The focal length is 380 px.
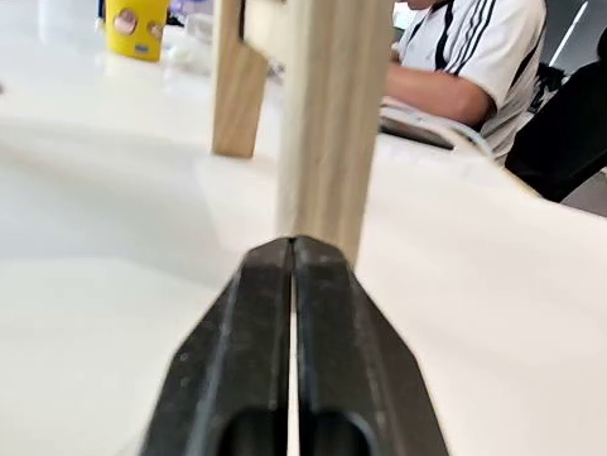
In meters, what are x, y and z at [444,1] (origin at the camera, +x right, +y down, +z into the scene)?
(0.326, -0.523, 0.921)

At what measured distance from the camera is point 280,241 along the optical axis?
93 mm

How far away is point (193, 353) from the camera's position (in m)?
0.061

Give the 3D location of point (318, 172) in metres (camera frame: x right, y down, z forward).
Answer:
(0.005, -0.020, 0.138)

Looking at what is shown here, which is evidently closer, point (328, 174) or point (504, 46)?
point (328, 174)

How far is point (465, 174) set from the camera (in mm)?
496

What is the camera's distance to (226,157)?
0.297 metres

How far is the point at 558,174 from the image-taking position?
2.883ft

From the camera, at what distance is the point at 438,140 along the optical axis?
0.599 m

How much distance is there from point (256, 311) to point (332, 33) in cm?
9.5

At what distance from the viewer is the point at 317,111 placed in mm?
129

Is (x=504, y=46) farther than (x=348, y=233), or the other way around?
(x=504, y=46)

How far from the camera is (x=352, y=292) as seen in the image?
71mm

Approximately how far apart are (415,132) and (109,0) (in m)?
0.453

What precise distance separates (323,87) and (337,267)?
73 mm

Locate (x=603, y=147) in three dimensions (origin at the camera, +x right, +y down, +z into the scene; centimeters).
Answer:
(62.0, -16.7, 83.2)

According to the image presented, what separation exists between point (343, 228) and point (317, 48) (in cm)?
6.4

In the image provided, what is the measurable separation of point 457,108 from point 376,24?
762 mm

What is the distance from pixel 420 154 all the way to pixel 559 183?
1.791 feet

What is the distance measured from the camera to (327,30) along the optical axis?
0.121m
